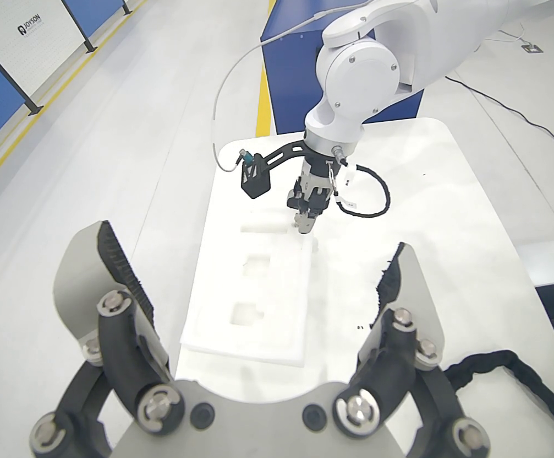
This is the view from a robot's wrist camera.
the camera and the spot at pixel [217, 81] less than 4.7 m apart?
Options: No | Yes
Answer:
Yes
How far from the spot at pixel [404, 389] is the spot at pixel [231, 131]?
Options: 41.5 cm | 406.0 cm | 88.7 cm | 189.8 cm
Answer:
189.8 cm
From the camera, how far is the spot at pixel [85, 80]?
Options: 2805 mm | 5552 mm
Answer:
2805 mm
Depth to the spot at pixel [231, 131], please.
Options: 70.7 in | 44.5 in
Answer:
70.7 in
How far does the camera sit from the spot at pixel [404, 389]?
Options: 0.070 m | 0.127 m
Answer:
0.070 m
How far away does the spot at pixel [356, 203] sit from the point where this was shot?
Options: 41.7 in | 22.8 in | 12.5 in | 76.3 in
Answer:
22.8 in
